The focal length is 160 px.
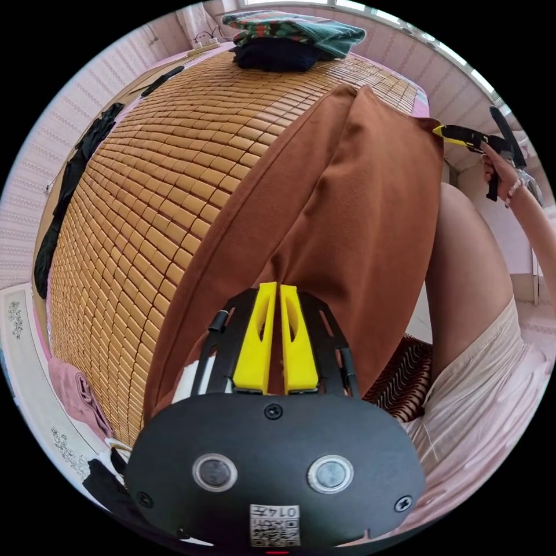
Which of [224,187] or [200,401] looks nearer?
[200,401]

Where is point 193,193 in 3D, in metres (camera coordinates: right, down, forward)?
(-0.144, -0.147, 0.223)

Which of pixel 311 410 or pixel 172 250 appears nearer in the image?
pixel 311 410

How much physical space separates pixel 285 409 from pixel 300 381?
1.7cm

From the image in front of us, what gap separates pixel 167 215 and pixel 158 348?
21.4cm

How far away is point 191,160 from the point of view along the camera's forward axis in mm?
225

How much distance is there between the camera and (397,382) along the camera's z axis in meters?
0.302

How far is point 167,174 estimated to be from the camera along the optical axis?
228mm

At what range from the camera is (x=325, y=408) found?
4.6cm

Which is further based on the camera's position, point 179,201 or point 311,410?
point 179,201

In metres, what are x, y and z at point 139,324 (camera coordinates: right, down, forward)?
(-0.250, 0.073, 0.218)

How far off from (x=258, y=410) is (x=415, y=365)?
450 millimetres

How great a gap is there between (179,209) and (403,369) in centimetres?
60.1

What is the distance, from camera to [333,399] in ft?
0.158

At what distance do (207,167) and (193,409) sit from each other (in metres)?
0.318

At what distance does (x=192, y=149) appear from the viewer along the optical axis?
224 mm

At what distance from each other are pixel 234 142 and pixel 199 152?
0.233 ft

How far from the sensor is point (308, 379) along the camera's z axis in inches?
2.43

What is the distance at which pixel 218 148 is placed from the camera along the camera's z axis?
0.218 m

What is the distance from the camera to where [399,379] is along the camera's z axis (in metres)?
0.302

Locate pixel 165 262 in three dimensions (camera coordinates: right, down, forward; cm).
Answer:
(-18.4, -3.3, 22.2)
